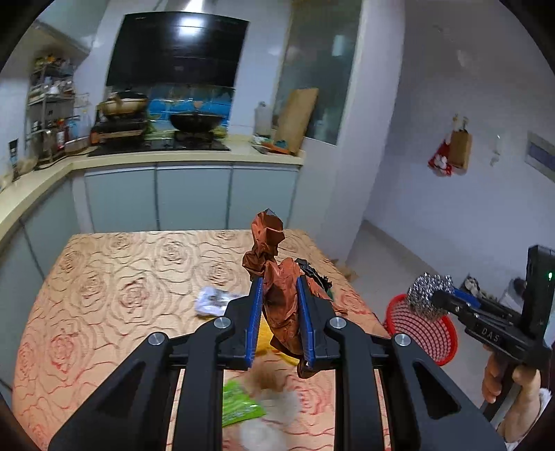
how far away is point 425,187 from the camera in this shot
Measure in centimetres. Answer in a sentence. The distance between the lens and point 425,187 is 170.5 cm.
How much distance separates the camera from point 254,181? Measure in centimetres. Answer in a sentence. Looking through the camera, point 254,181 is about 106.5 cm away.
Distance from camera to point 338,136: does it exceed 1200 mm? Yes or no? no
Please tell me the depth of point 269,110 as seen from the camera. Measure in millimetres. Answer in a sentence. In this image, the depth of point 269,110 is roughly 1359 mm.
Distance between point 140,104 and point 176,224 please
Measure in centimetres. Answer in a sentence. The direct distance between point 140,104 and point 176,224 works out to 66.7 cm.
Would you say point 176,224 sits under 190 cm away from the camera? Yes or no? yes
